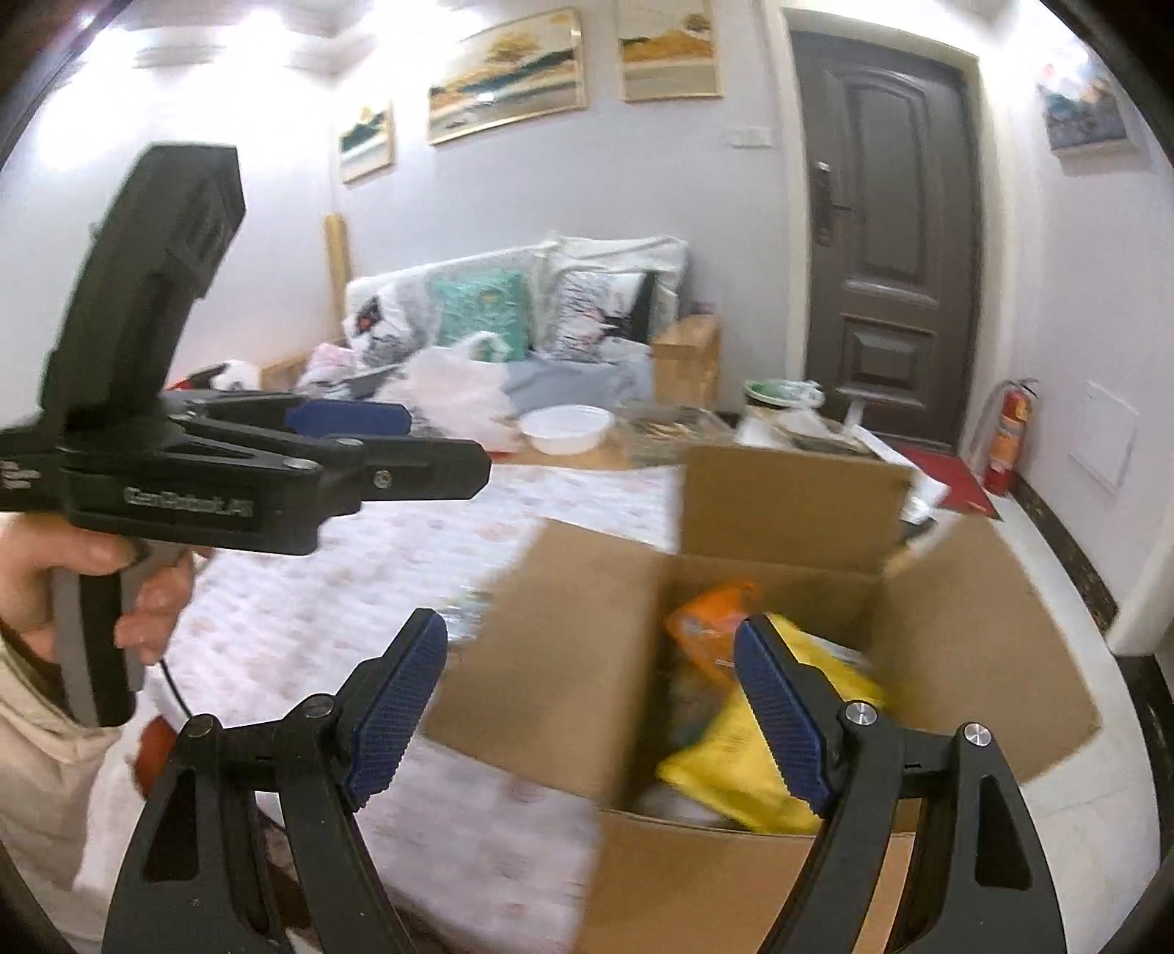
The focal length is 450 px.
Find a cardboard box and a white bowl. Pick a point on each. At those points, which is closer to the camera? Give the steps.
Cardboard box: pixel (556, 697), depth ≈ 17.3 cm
White bowl: pixel (569, 428), depth ≈ 68.2 cm
Comparison: 17.3 < 68.2
Answer: cardboard box
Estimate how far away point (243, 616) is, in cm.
37.2
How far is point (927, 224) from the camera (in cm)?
126.9
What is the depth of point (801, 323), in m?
1.564
